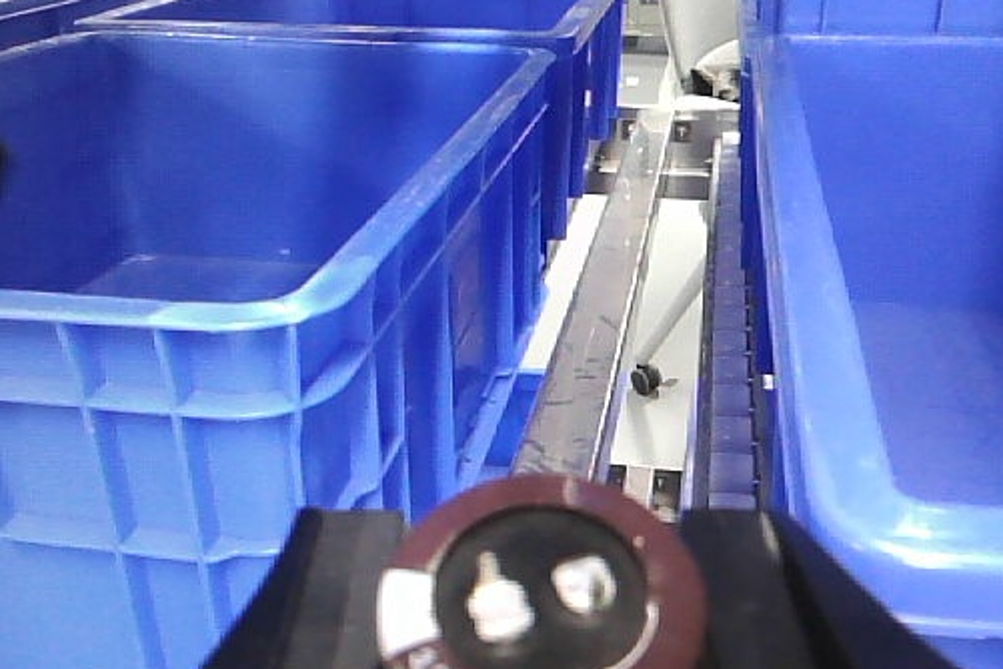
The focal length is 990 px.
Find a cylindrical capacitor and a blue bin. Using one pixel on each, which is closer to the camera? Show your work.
Cylindrical capacitor: at (543, 629), depth ≈ 8.6 cm
Blue bin: at (93, 413), depth ≈ 26.2 cm
Depths: 8.6 < 26.2
Closer to the camera: cylindrical capacitor
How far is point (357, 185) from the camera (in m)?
0.65
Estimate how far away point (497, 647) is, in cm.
8.4
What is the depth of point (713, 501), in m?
0.46
